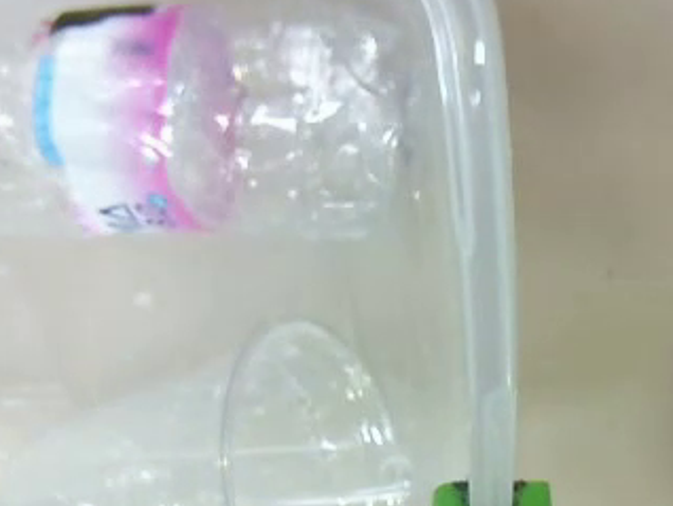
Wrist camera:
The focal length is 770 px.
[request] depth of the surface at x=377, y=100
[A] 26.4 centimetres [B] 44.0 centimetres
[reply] [A]
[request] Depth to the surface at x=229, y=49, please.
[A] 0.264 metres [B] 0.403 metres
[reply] [A]
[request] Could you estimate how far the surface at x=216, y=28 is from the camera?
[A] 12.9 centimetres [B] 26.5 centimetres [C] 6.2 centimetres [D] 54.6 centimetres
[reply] [B]
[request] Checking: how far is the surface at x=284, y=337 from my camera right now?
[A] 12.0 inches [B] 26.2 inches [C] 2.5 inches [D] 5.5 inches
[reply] [A]
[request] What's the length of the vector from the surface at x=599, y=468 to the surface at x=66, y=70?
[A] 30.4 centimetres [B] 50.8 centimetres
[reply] [A]
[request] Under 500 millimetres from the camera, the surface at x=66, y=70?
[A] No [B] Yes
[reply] [B]
